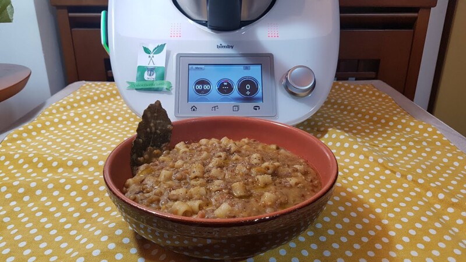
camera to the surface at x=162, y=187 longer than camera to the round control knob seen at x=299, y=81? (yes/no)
No.
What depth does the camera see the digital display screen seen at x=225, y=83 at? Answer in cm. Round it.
73 centimetres.
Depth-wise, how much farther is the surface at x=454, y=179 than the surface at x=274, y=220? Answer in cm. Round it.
18 centimetres.
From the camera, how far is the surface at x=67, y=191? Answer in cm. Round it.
63 centimetres.
